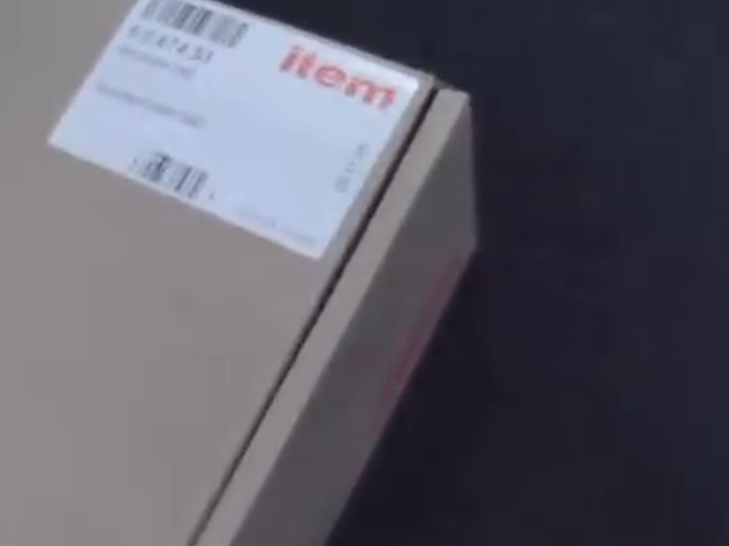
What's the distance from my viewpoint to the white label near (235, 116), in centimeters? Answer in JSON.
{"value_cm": 23.8}
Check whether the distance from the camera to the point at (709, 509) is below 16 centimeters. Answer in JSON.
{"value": false}
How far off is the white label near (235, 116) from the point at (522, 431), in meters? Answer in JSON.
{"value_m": 0.119}
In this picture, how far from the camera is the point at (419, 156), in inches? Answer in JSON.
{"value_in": 9.2}
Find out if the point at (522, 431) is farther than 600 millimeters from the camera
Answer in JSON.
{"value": false}
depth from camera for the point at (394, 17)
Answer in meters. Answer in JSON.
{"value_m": 0.350}
